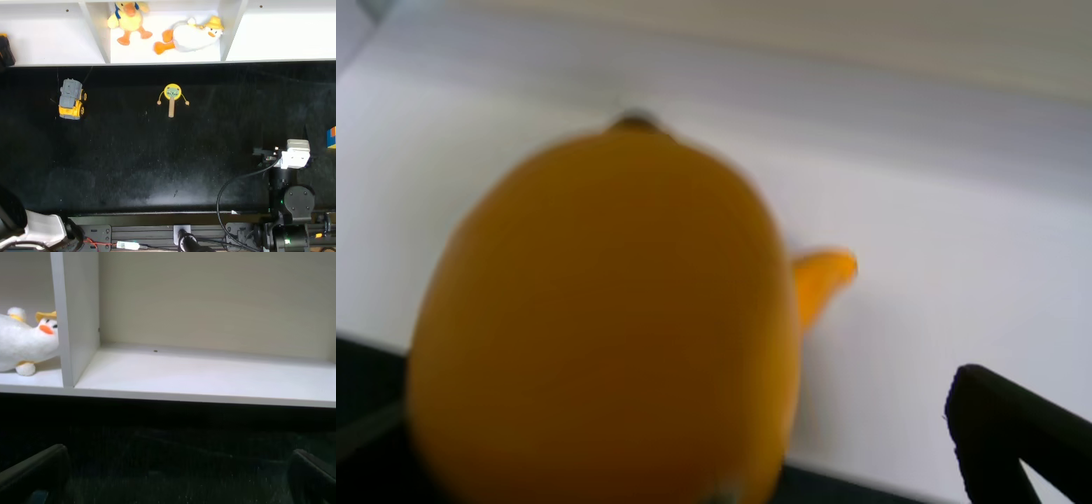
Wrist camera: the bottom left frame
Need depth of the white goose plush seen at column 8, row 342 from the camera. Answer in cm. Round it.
29 cm.
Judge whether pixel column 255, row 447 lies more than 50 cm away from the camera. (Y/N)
N.
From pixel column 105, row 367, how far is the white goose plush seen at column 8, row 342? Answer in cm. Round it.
13 cm.
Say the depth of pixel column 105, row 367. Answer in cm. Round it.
37 cm.
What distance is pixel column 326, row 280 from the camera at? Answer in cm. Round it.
44 cm.
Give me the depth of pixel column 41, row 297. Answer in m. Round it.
0.45 m.
